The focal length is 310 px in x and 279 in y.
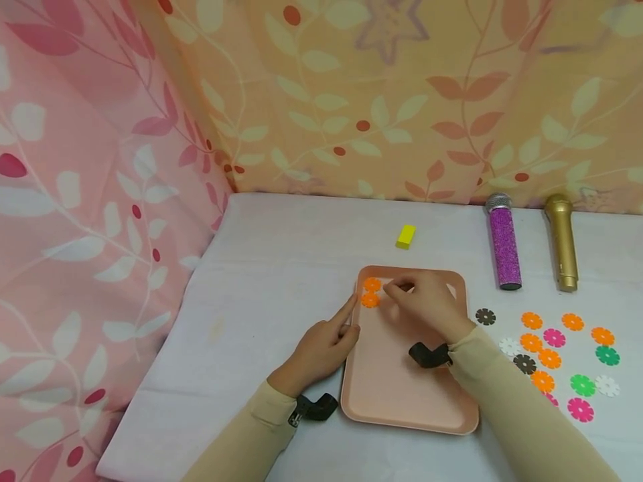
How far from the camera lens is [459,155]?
1.823 ft

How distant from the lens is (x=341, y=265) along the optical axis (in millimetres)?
610

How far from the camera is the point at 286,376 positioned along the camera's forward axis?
44.1 cm

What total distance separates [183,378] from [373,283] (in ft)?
1.168

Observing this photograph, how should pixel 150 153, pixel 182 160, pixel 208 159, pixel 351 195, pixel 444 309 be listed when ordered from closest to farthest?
pixel 444 309, pixel 150 153, pixel 182 160, pixel 208 159, pixel 351 195

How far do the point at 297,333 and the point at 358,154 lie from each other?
15.23 inches

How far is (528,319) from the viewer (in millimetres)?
504

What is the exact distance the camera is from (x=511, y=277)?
1.723 ft

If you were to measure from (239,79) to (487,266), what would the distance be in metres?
0.561

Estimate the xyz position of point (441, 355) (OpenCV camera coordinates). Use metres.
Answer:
(0.166, 0.175, 0.419)

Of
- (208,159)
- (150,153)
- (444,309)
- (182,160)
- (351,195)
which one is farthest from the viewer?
(351,195)

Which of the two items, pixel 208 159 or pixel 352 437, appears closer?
pixel 352 437

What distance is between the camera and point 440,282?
1.458 ft

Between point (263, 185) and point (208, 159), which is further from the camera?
point (263, 185)

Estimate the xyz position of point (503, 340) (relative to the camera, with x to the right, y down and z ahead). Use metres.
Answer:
(0.298, 0.180, 0.489)

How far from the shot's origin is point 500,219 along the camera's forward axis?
23.32 inches

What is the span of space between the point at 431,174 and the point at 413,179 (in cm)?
4.1

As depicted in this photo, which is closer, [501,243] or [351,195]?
[501,243]

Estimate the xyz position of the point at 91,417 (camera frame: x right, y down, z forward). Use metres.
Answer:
(-0.314, 0.269, 0.461)

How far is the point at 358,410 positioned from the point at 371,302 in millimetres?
187

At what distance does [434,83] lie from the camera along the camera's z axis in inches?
18.30

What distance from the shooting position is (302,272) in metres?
0.611

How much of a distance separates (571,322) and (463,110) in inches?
16.92
